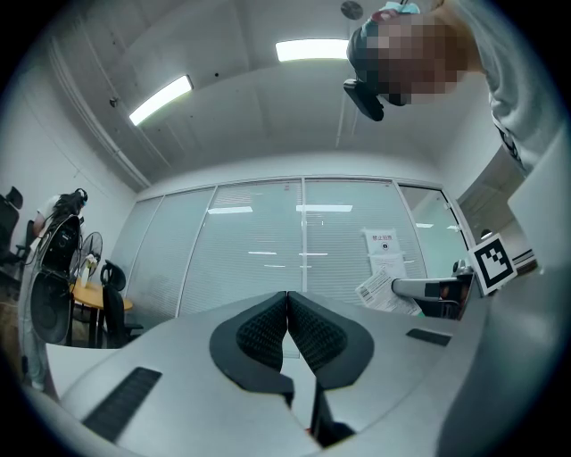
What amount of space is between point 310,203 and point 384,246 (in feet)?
2.895

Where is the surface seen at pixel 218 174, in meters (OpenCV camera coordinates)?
(-1.122, -0.890, 1.988)

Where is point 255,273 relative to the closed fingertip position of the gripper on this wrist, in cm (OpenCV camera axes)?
(-27.9, 34.2, 102.1)

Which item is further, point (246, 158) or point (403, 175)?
point (246, 158)

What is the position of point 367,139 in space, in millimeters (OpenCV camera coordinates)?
(1518, -1679, 2045)

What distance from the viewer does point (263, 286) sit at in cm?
107.0

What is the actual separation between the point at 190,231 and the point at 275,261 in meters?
1.160

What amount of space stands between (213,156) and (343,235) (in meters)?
2.790

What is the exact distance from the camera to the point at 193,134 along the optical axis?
2.303 meters

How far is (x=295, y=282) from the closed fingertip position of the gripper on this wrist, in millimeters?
1029

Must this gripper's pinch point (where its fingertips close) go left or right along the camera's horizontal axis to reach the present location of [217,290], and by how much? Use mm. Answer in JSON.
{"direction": "left", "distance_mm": 637}

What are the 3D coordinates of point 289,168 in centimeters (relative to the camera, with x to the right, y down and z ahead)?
(4.2, -85.3, 180.4)

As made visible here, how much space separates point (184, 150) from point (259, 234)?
3.268 meters

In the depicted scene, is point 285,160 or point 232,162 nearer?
point 285,160

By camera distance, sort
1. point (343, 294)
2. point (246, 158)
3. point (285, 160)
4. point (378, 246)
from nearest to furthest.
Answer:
point (343, 294) < point (378, 246) < point (285, 160) < point (246, 158)

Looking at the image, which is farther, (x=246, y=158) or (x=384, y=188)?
(x=246, y=158)

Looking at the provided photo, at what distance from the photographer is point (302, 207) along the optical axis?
4.694 ft

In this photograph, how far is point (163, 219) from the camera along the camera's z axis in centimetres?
169.1

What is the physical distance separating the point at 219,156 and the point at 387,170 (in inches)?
116.11

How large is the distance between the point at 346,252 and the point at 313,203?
0.629 meters

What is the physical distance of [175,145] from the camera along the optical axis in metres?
2.440

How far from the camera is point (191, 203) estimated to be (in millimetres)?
1742

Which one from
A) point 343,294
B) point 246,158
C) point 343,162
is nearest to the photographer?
point 343,294

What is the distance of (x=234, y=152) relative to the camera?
229.4 cm

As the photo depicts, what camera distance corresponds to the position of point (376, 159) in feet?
5.716

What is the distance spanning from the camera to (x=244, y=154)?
7.133ft

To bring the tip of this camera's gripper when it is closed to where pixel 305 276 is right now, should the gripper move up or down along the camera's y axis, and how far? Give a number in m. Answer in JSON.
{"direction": "down", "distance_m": 0.343}
